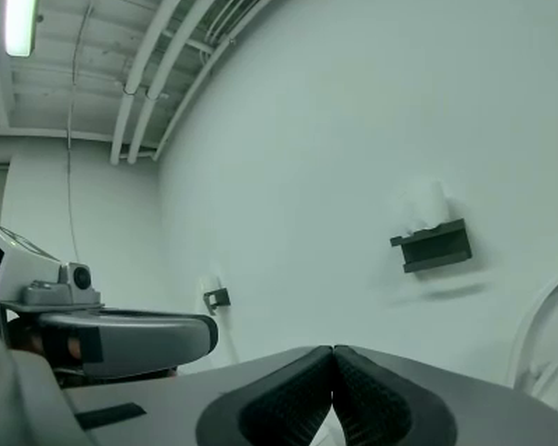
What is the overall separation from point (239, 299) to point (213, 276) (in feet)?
0.892

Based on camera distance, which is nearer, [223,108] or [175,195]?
[223,108]

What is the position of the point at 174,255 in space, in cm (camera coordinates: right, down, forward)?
(-95.1, 27.0, 188.7)

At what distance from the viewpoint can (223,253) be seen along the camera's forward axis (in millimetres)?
1199

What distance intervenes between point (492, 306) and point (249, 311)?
3.292ft

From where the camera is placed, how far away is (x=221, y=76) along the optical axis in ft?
4.321

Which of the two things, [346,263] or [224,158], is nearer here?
[346,263]

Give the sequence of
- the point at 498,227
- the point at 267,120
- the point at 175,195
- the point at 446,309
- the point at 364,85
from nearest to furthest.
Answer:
the point at 498,227 → the point at 446,309 → the point at 364,85 → the point at 267,120 → the point at 175,195

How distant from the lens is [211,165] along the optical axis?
4.297 ft

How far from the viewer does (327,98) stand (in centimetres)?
68.7

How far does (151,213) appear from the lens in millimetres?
2179

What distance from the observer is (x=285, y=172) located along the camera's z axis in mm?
827

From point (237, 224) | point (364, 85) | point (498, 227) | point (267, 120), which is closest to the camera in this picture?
point (498, 227)

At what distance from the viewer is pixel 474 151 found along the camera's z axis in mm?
361

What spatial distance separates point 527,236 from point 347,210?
0.491 metres

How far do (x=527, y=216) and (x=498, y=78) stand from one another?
14.14 inches

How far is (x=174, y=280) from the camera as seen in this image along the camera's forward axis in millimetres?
1944

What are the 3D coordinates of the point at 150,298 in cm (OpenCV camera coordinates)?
(-124.2, 66.9, 187.2)

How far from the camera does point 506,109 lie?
0.963ft

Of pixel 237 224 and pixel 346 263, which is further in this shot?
pixel 237 224

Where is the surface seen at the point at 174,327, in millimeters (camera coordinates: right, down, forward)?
(-61, 56, 109)

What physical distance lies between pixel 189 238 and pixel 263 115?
1045 mm

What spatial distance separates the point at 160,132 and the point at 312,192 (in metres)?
2.353
